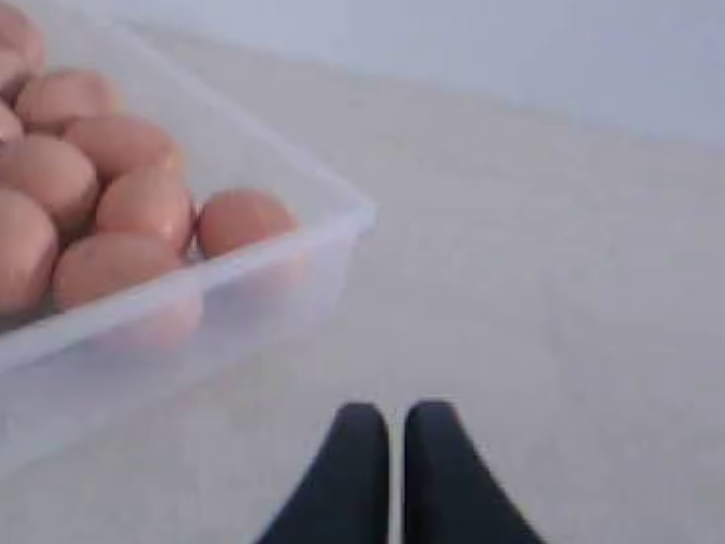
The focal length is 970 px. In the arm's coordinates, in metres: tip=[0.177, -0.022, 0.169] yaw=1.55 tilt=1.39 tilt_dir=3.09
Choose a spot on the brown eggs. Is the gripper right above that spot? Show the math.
Brown eggs: at (0, 242)
Going straight down, the gripper lands: below the image
Gap right in the image ≈ -0.125 m
Gap up in the image ≈ 0.224 m
Image right, in the arm's axes = (cos(yaw), sin(yaw)) = (cos(1.55), sin(1.55)) = (0.021, 1.000)
Image up, in the arm's axes = (-sin(yaw), cos(yaw)) = (-1.000, 0.021)
Move = gap right * image right + gap up * image up = -0.125 * (0.021, 1.000) + 0.224 * (-1.000, 0.021) = (-0.227, -0.120) m
Goal = tip + move = (0.177, -0.022) + (-0.227, -0.120) = (-0.050, -0.142) m
Length of the move = sqrt((-0.227)^2 + (-0.120)^2) = 0.257 m
Lined up (within 0.02 m)? 0.257 >= 0.02, so no
